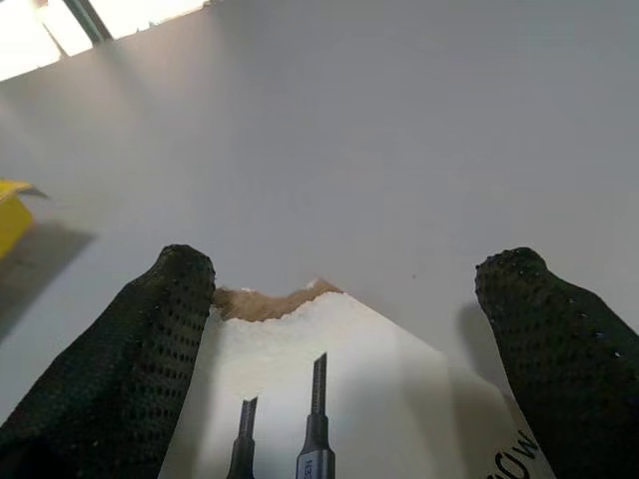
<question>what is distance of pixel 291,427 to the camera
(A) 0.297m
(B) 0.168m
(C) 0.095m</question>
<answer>C</answer>
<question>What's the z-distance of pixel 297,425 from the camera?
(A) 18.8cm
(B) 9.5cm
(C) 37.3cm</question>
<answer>B</answer>
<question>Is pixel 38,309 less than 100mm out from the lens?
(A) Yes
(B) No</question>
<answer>B</answer>
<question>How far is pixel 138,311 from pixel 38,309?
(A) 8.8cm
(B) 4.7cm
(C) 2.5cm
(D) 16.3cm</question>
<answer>D</answer>
